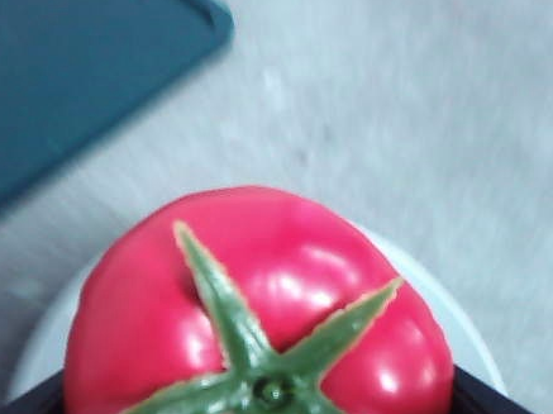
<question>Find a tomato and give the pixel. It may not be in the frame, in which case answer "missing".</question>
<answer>(257, 371)</answer>
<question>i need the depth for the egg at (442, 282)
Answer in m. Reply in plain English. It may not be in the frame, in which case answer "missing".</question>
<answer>missing</answer>
